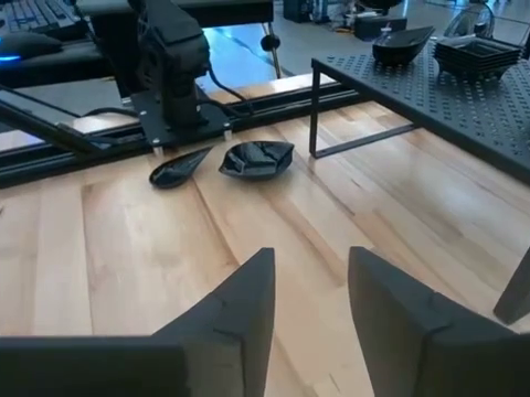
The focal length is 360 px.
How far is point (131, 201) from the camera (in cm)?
44.2
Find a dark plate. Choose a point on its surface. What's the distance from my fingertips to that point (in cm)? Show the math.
Where the fingertips would meet: at (315, 262), depth ≈ 10.9 cm
Dark plate: at (255, 161), depth ≈ 45.9 cm
Forward = object depth - fingertip depth = 45.9 - 10.9 = 35.0 cm
Right of the fingertips ≈ -4.2 cm
Down from the fingertips ≈ -7.0 cm
Distance = √(forward² + right² + down²) = √(35.0² + (-4.2)² + (-7.0)²) = 35.9 cm
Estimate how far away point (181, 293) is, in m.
0.330
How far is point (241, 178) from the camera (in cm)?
45.5
